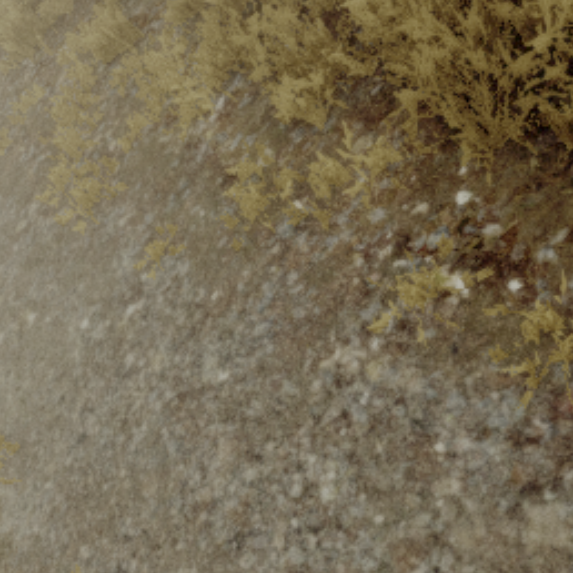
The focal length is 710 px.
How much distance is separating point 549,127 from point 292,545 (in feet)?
7.25

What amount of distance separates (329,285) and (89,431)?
5.99ft

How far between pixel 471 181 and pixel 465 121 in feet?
1.00

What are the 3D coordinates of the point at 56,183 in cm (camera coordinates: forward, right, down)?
(611, -194, -84)

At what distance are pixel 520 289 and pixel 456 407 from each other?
566mm

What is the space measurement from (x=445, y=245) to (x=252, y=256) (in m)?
1.28

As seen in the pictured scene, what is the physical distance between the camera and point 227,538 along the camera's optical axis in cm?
330

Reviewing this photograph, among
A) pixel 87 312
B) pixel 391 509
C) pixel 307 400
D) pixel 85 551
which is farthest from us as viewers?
pixel 87 312

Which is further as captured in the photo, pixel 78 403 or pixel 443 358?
pixel 78 403

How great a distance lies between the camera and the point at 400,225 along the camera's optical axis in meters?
3.61

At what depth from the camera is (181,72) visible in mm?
5718

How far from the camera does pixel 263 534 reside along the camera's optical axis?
3.19 meters

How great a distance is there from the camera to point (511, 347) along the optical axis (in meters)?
2.92

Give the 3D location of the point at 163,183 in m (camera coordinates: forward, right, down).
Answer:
(5.17, -0.88, -0.70)

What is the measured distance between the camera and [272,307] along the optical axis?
3885 millimetres

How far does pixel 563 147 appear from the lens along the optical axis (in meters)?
3.26

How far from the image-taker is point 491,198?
336 centimetres

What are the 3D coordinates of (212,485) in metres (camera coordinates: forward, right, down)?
(3.52, -0.38, 1.02)

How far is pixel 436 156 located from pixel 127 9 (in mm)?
4387

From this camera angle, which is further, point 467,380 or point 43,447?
point 43,447

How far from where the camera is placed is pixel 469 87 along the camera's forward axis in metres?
3.32

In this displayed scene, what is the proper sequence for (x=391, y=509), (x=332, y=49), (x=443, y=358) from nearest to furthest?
(x=391, y=509) < (x=443, y=358) < (x=332, y=49)

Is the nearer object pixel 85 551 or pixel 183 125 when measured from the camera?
pixel 85 551
